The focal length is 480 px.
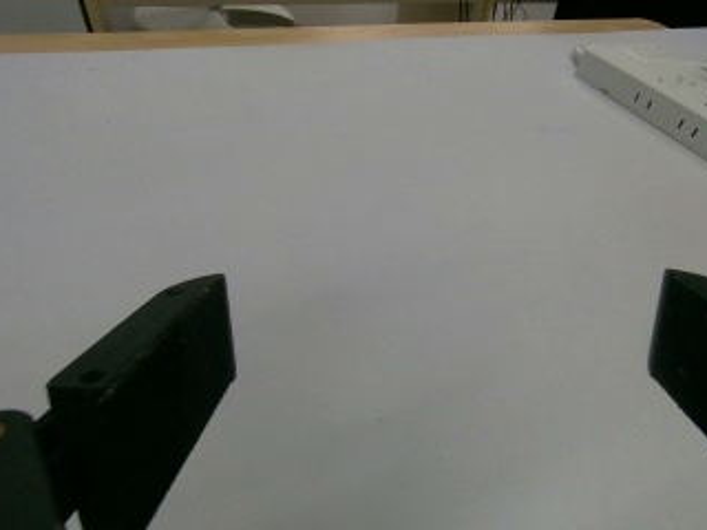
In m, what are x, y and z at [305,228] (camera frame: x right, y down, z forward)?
(-0.023, -0.018, 0.240)

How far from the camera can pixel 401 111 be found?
33.7cm

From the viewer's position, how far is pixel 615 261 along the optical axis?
239 millimetres

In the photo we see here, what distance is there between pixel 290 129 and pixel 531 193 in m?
0.15

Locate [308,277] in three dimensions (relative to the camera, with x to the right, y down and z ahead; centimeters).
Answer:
(-2.0, 0.6, 21.7)

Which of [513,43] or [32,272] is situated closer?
[32,272]

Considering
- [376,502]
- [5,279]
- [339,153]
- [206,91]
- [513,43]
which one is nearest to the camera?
[376,502]

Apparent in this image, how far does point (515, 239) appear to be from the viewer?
246 mm

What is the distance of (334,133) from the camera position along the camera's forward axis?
1.012ft

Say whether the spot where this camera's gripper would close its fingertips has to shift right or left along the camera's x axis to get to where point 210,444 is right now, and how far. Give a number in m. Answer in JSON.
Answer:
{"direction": "left", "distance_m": 0.065}

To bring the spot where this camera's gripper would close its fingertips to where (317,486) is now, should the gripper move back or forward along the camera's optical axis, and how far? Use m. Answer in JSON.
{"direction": "forward", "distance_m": 0.040}

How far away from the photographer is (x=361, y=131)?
0.31m

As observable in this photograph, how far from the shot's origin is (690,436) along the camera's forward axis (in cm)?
16.9

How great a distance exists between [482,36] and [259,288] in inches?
15.20

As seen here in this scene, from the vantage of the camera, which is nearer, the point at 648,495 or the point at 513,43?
the point at 648,495

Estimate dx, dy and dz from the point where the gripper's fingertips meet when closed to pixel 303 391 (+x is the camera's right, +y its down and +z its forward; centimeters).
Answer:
(-3.6, 3.9, 6.3)

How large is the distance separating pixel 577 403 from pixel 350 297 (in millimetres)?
101

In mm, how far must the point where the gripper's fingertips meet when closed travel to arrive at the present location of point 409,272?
111

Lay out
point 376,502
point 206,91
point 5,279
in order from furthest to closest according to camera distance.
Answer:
point 206,91, point 5,279, point 376,502

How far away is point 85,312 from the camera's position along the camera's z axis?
0.20 meters

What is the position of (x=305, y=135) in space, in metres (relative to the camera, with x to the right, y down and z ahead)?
(-0.029, -0.081, 0.304)

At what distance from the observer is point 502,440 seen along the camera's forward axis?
0.17 m

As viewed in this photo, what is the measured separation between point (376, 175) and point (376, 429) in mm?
156

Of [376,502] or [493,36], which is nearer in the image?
[376,502]

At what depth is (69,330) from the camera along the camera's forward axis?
19.0 centimetres

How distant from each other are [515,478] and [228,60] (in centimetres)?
34.7

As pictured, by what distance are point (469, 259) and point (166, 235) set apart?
0.14 metres
